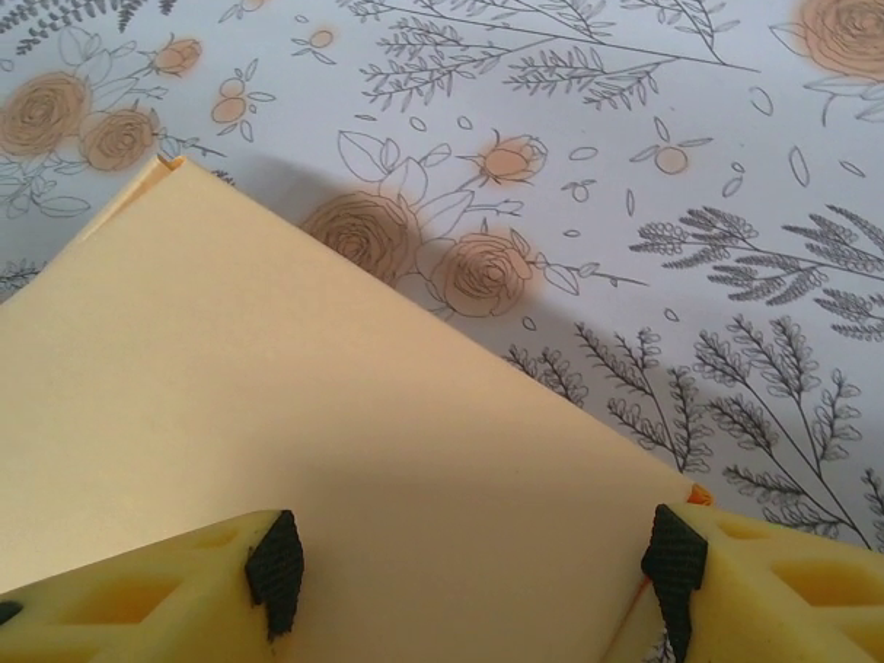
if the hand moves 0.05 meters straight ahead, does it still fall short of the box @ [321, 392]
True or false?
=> False.
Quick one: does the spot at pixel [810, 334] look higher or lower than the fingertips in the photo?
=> Higher.
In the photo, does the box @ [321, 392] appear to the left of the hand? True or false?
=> True.
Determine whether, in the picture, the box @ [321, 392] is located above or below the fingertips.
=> Above.
